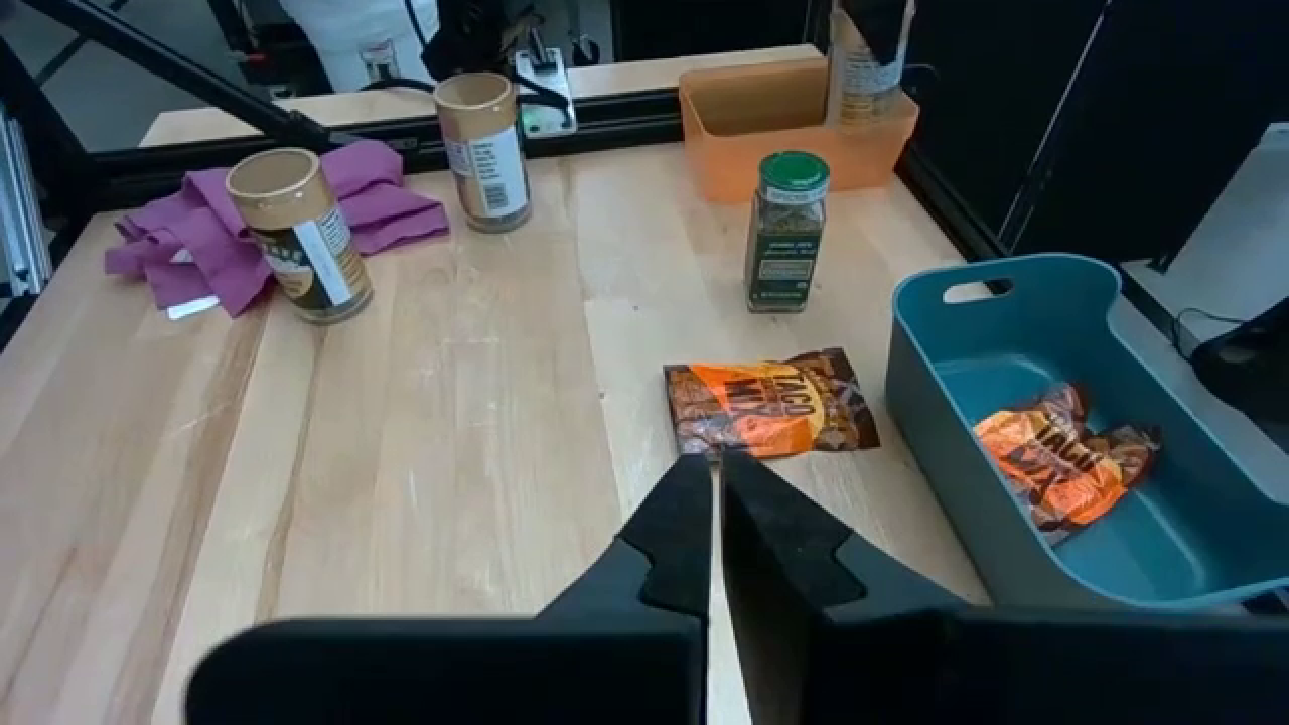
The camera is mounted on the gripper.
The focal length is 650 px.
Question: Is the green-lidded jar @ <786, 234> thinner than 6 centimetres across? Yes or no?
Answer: yes

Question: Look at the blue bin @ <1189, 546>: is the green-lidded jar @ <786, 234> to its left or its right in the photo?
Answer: left

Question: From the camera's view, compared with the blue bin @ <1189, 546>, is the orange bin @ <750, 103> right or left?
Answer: left

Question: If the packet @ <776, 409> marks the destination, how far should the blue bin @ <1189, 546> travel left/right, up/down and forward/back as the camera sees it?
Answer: 20.6 centimetres left; 6.8 centimetres up; 6.0 centimetres forward

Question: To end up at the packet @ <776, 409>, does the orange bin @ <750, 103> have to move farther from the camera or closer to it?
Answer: closer

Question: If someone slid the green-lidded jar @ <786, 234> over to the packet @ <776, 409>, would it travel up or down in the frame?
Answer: down

